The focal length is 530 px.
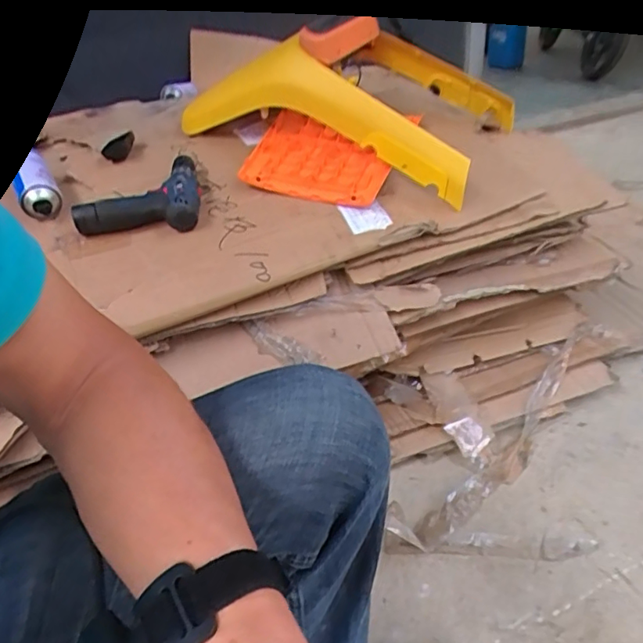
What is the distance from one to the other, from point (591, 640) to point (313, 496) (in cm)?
53.1

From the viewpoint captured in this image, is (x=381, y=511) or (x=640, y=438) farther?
(x=640, y=438)

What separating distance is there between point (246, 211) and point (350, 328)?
0.262m

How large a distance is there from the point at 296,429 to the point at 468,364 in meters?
0.706

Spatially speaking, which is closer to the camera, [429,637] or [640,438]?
[429,637]

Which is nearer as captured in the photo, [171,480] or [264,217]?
[171,480]

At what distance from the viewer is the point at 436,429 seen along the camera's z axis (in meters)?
0.905

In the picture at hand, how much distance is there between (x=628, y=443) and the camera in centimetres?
86.1

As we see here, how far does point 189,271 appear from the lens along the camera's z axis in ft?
2.607

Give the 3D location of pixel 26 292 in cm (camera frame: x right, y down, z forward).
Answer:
(-14.6, -1.5, 26.5)

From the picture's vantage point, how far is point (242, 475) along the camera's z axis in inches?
12.61

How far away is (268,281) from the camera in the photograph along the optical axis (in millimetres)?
779

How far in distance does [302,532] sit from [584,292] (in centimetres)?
98.7

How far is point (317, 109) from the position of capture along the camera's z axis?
3.079 ft

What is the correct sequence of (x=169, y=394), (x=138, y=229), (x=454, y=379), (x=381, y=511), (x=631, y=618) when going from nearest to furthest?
(x=169, y=394) < (x=381, y=511) < (x=631, y=618) < (x=138, y=229) < (x=454, y=379)

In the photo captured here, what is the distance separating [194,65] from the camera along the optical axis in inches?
63.80

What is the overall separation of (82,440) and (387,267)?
0.641m

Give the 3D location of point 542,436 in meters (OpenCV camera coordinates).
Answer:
(0.374, 0.194, 0.904)

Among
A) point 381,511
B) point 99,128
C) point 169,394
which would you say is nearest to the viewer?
point 169,394

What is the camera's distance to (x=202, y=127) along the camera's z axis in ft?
3.624

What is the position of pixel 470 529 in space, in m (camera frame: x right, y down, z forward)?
(0.215, 0.300, 0.770)

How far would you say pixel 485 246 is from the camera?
2.991ft

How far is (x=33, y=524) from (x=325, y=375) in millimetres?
209
